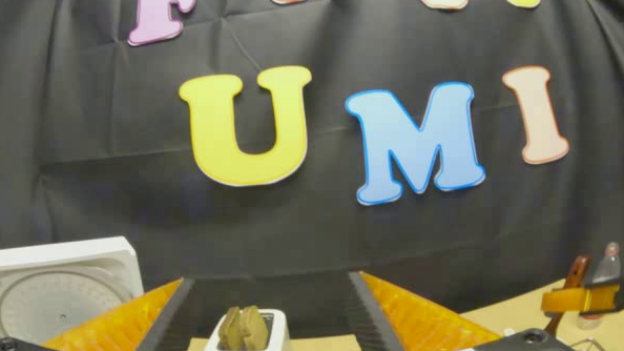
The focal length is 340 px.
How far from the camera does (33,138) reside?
0.804 metres

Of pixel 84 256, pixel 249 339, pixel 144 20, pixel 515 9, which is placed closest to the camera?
pixel 84 256

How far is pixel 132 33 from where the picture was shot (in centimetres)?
89.5

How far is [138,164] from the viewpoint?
0.868 m

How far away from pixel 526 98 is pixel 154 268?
1.177 metres

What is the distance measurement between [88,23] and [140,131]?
0.553 metres

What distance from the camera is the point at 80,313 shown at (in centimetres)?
35.8

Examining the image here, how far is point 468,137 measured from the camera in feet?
2.672

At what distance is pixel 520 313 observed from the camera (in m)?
0.677

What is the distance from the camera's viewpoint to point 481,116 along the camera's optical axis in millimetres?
803

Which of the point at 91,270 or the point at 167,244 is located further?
the point at 167,244

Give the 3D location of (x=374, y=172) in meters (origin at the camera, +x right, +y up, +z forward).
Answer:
(0.162, 0.005, 0.859)

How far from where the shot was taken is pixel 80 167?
0.854m

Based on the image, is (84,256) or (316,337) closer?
(84,256)

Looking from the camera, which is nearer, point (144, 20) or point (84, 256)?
point (84, 256)

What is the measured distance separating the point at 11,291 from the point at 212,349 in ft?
1.195

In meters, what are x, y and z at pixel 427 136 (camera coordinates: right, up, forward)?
(0.302, 0.108, 0.835)

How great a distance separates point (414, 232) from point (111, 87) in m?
1.009

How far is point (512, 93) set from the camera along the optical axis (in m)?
0.781

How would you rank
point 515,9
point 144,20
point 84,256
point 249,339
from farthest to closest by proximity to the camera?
point 144,20
point 515,9
point 249,339
point 84,256

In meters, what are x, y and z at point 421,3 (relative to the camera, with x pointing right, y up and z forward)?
(0.344, 0.555, 0.832)

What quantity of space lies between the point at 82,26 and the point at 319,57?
0.875 m

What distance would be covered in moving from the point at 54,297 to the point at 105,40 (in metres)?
0.973
